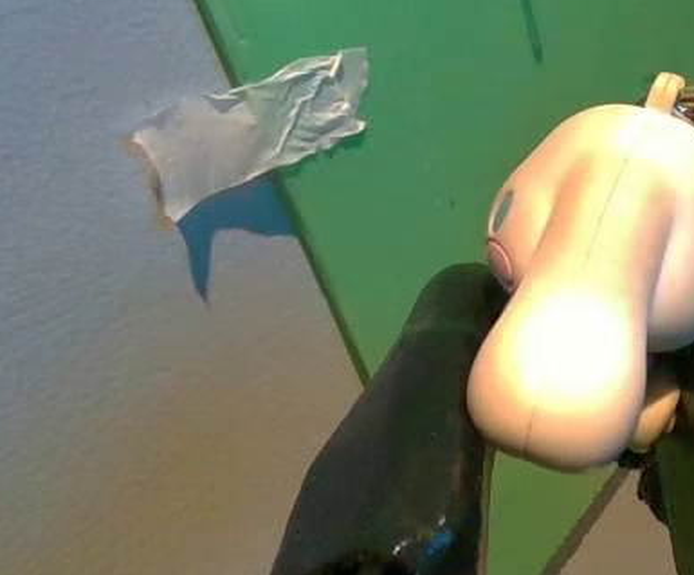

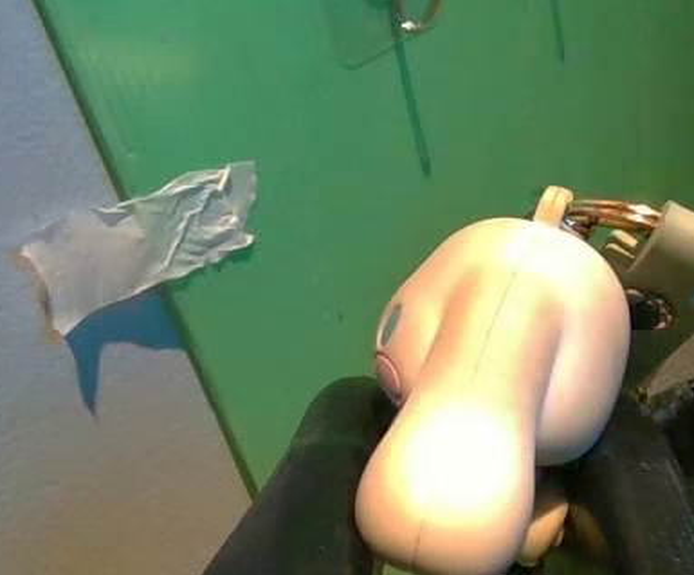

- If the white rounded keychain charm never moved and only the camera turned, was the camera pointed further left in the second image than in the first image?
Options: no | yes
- no
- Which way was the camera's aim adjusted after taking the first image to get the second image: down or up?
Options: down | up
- up
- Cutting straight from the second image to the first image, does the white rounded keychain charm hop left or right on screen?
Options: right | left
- right
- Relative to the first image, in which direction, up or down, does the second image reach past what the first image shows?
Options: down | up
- up
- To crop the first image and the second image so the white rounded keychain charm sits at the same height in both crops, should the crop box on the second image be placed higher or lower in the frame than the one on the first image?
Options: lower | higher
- lower
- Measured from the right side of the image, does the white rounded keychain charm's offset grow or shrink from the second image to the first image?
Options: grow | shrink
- shrink
